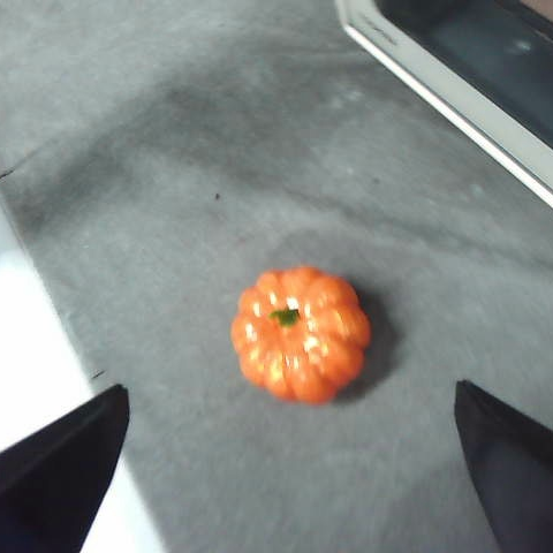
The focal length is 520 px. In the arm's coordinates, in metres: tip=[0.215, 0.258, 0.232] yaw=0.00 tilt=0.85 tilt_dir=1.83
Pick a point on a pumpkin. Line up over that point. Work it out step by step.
Pumpkin: at (300, 334)
Going straight down, the gripper lands at: (387, 474)
Offset right in the image ≈ -0.039 m
Offset up in the image ≈ 0.070 m
Image right, in the arm's axes = (cos(yaw), sin(yaw)) = (cos(0.00), sin(0.00)) = (1.000, 0.000)
Image up, in the arm's axes = (-sin(yaw), cos(yaw)) = (0.000, 1.000)
Move = offset right · image right + offset up · image up = -0.039 · (1.000, 0.000) + 0.070 · (0.000, 1.000) = (-0.039, 0.070) m
Goal = tip + move = (0.215, 0.258) + (-0.039, 0.070) = (0.176, 0.328) m
Distance to move = √((-0.039)² + 0.070²) = 0.080 m
Already lined up (within 0.02 m)? 0.080 ≥ 0.02, so no
